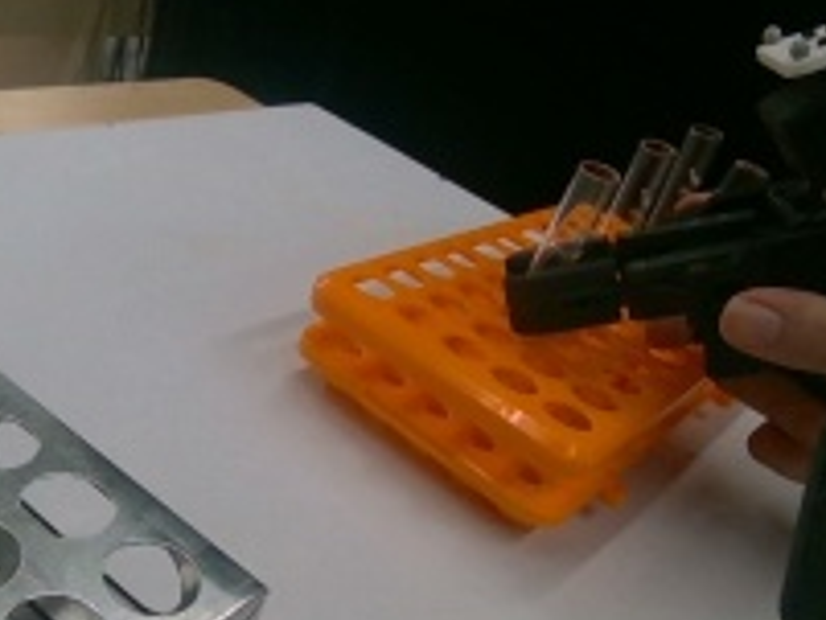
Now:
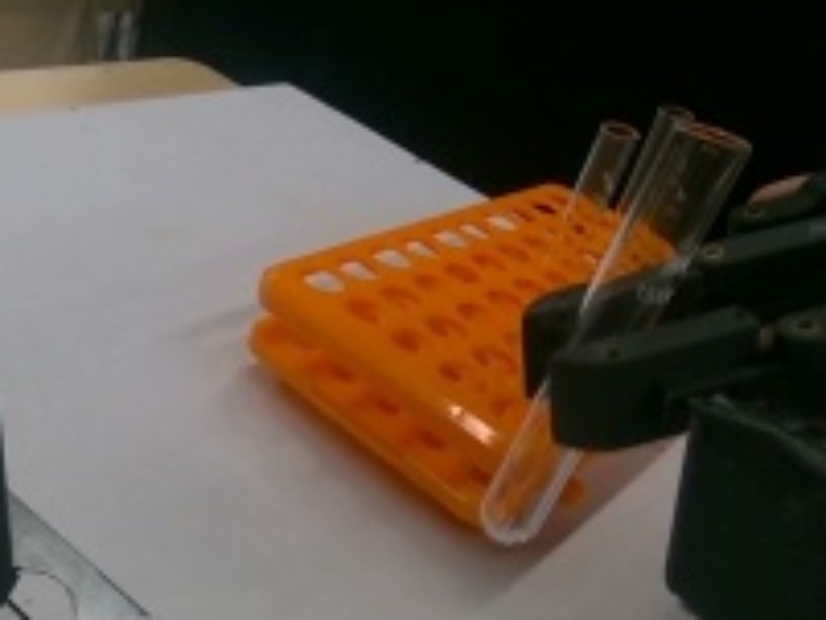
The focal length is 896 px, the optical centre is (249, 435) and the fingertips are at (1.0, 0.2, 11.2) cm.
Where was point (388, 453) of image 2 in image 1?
[440, 454]
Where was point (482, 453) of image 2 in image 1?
[536, 452]
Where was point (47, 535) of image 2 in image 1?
[160, 512]
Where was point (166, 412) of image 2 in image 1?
[222, 413]
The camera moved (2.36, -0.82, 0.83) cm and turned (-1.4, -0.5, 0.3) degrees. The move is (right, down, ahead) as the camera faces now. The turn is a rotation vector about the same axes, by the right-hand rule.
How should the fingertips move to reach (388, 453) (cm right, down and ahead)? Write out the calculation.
Match in image 1: (440, 454)
Lens distortion: small
Without the rotation = (440, 454) rotated by (1.4, 0.5, -0.3) degrees = (448, 431)
Parallax in x = 448 - 388 = 60 px
Pixels from centre = 448 - 249 = 199 px
Depth = (focal length * move right - pixels from centre * move ahead) / parallax = (896 * 2.36 - 199 * 0.83) / 60 = (2114.56 - 165.17) / 60 = 1949.39 / 60 = 32.5 cm
Right of the camera = (x - centre x) * depth / focal length = (388 - 249) * 32.5 / 896 = 5.0 cm
Down from the camera = (y - centre y) * depth / focal length = (453 - 435) * 32.5 / 896 = 0.7 cm
From the fingertips = (right, down, depth) - fingertips = (5.0, 0.7, 32.5) - (1.0, 0.2, 11.2) = (4.0, 0.5, 21.3) cm
Between the fingers? no
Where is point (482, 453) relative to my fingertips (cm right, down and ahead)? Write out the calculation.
Match in image 1: (536, 452)
Lens distortion: small
Without the rotation = (536, 452) rotated by (1.4, 0.5, -0.3) degrees = (545, 429)
Parallax in x = 545 - 482 = 63 px
Pixels from centre = 545 - 249 = 296 px
Depth = (focal length * move right - pixels from centre * move ahead) / parallax = (896 * 2.36 - 296 * 0.83) / 63 = (2114.56 - 245.68) / 63 = 1868.88 / 63 = 29.7 cm
Right of the camera = (x - centre x) * depth / focal length = (482 - 249) * 29.7 / 896 = 7.7 cm
Down from the camera = (y - centre y) * depth / focal length = (453 - 435) * 29.7 / 896 = 0.6 cm
From the fingertips = (right, down, depth) - fingertips = (7.7, 0.6, 29.7) - (1.0, 0.2, 11.2) = (6.7, 0.4, 18.5) cm
Between the fingers? no
